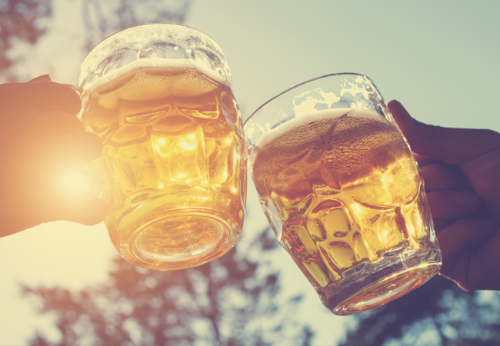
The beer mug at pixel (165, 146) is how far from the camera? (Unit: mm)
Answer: 261 mm
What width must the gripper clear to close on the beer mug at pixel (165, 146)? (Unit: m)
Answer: 0.086 m
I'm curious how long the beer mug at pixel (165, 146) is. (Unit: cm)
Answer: 13.5 cm
